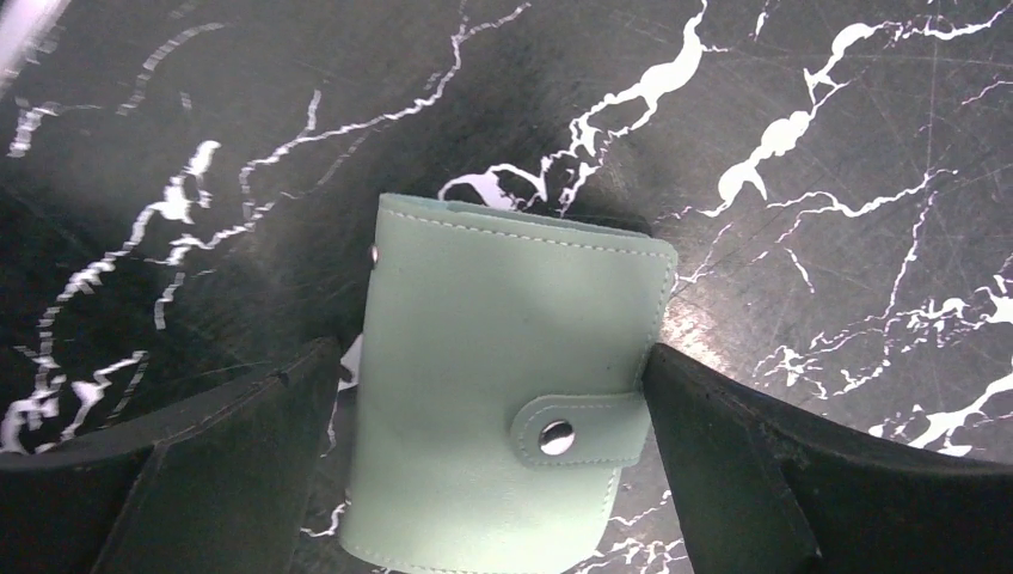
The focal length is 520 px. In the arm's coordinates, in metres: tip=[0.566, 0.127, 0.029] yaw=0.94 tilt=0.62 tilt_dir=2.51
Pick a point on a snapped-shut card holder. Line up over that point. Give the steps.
Snapped-shut card holder: pixel (508, 395)
Spot straight below the gripper: (488, 353)
Offset right in the image ≈ 0.005 m
Offset up in the image ≈ -0.002 m
Image right, in the arm's axes = (cos(yaw), sin(yaw)) = (cos(0.94), sin(0.94)) = (0.590, 0.808)
Image up, in the arm's axes = (-sin(yaw), cos(yaw)) = (-0.808, 0.590)
Move = offset right × image right + offset up × image up = 0.005 × (0.590, 0.808) + (-0.002) × (-0.808, 0.590) = (0.005, 0.003) m
New position = tip + move = (0.566, 0.127) + (0.005, 0.003) = (0.571, 0.130) m
Distance to move = √(0.005² + 0.003²) = 0.006 m
Lined up before moving (within 0.02 m)? 0.006 < 0.02, so yes
